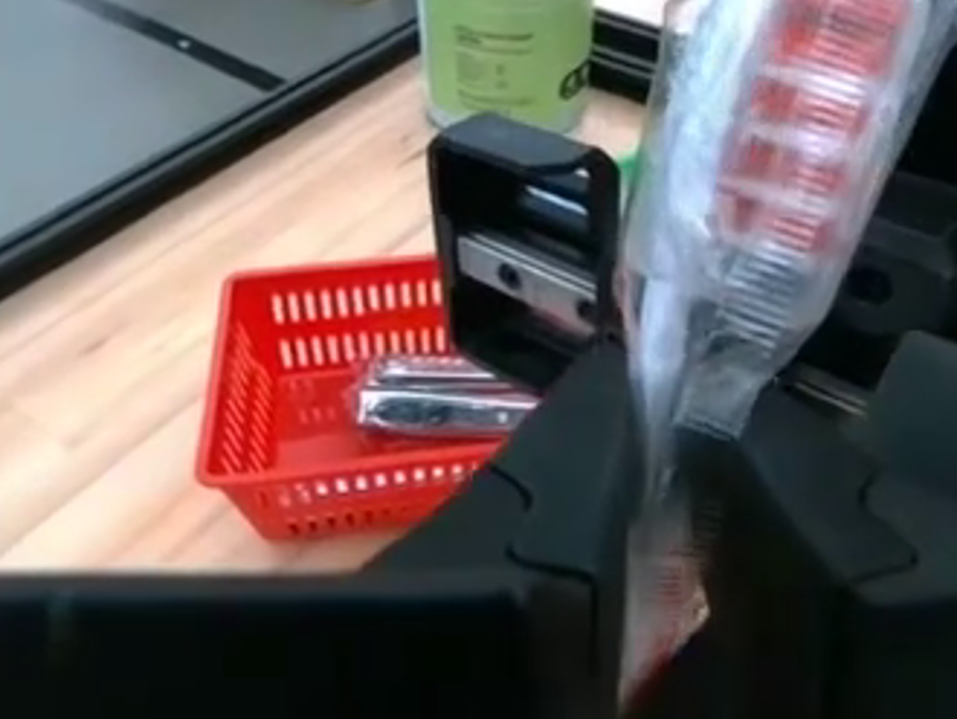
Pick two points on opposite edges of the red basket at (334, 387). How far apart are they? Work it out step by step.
Actual span ≈ 11.5 cm
Edges: (337, 262), (363, 530)
Span in the image = √((363 - 337)² + (530 - 262)²) = 269 px
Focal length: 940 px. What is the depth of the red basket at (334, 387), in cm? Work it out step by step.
Depth = focal length · actual span / span in the image = 940 · 11.5 / 269 = 40.2 cm
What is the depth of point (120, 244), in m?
0.499
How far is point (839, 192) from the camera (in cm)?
9.1
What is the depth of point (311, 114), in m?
0.608
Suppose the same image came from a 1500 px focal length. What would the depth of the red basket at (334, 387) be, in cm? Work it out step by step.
Depth = focal length · actual span / span in the image = 1500 · 11.5 / 269 = 64.1 cm
